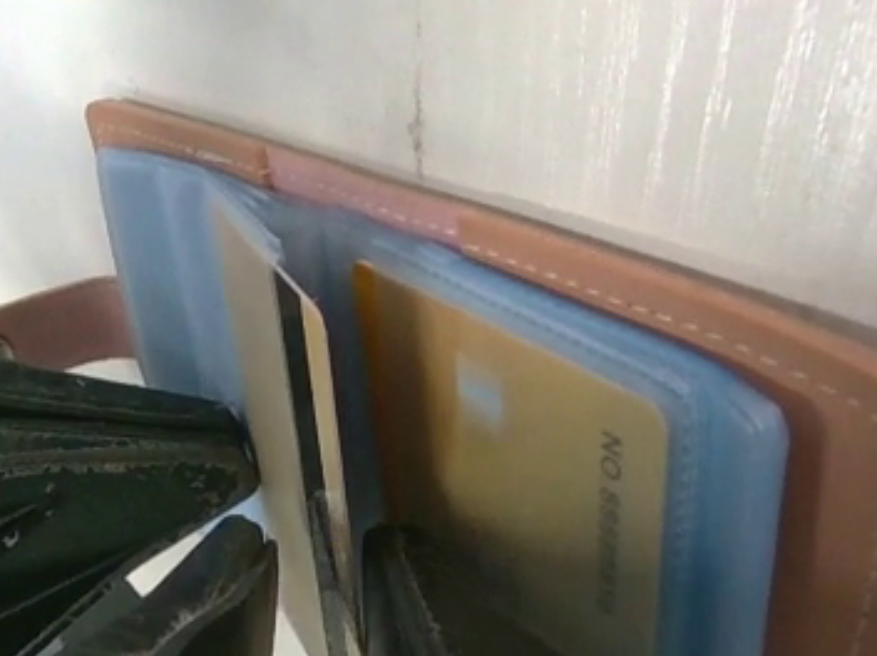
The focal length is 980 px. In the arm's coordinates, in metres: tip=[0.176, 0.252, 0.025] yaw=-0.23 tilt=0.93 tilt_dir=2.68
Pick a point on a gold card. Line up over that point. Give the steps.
Gold card: at (522, 458)
Spot straight below the gripper: (332, 530)
Offset right in the image ≈ 0.029 m
Offset up in the image ≈ 0.031 m
Image right, in the arm's axes = (cos(yaw), sin(yaw)) = (cos(-0.23), sin(-0.23)) = (0.974, -0.228)
Image up, in the arm's axes = (-sin(yaw), cos(yaw)) = (0.228, 0.974)
Move = offset right × image right + offset up × image up = 0.029 × (0.974, -0.228) + 0.031 × (0.228, 0.974) = (0.035, 0.024) m
Goal = tip + move = (0.176, 0.252) + (0.035, 0.024) = (0.211, 0.276) m
Length of the move = √(0.035² + 0.024²) = 0.042 m
Lined up to begin with (within 0.02 m)? 0.042 ≥ 0.02, so no
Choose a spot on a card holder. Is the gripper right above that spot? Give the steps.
Card holder: at (875, 423)
Spot straight below the gripper: (332, 530)
Offset right in the image ≈ 0.062 m
Offset up in the image ≈ 0.056 m
Image right, in the arm's axes = (cos(yaw), sin(yaw)) = (cos(-0.23), sin(-0.23)) = (0.974, -0.228)
Image up, in the arm's axes = (-sin(yaw), cos(yaw)) = (0.228, 0.974)
Move = offset right × image right + offset up × image up = 0.062 × (0.974, -0.228) + 0.056 × (0.228, 0.974) = (0.073, 0.040) m
Goal = tip + move = (0.176, 0.252) + (0.073, 0.040) = (0.249, 0.292) m
Length of the move = √(0.073² + 0.040²) = 0.083 m
Lined up (within 0.02 m)? 0.083 ≥ 0.02, so no
